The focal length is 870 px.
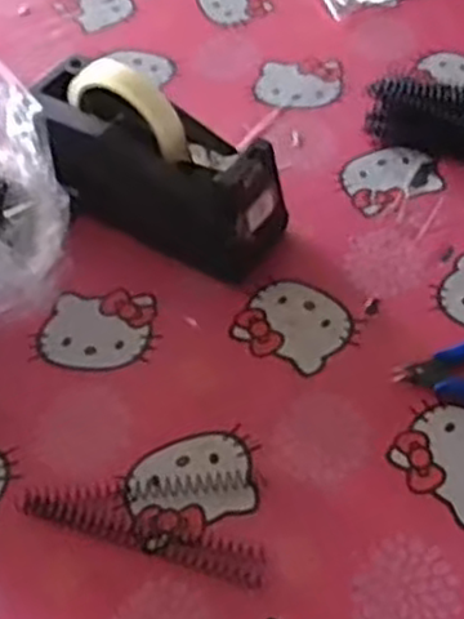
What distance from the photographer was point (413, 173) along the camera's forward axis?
2.352 ft

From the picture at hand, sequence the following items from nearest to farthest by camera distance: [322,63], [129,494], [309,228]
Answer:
[129,494]
[309,228]
[322,63]

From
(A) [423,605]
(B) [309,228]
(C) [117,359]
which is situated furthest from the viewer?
(B) [309,228]

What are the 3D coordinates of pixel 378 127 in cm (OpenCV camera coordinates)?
(12.5, -15.5, 73.6)

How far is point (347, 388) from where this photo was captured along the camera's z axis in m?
0.59

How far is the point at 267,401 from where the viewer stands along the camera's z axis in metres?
0.59

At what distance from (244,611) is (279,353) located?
186 mm

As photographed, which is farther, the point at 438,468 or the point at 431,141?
the point at 431,141

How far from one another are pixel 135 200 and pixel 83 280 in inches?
2.86

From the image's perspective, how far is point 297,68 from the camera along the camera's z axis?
81.4 centimetres

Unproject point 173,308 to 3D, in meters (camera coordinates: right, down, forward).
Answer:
(-0.043, 0.000, 0.644)

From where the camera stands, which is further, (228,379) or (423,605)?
(228,379)

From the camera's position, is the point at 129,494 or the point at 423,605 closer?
the point at 423,605

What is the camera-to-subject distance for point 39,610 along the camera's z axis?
50.8 centimetres

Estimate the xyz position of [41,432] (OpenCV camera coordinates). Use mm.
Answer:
(-126, 82, 581)

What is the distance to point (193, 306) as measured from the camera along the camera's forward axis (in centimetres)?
64.5

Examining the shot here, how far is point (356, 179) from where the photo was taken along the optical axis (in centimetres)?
71.8

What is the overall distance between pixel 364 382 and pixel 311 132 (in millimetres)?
260

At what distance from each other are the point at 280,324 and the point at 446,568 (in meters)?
0.21

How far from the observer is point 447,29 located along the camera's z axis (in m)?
0.84

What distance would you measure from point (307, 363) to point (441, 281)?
0.407 ft

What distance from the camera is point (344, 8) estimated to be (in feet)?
2.89

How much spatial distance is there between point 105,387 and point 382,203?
271 millimetres
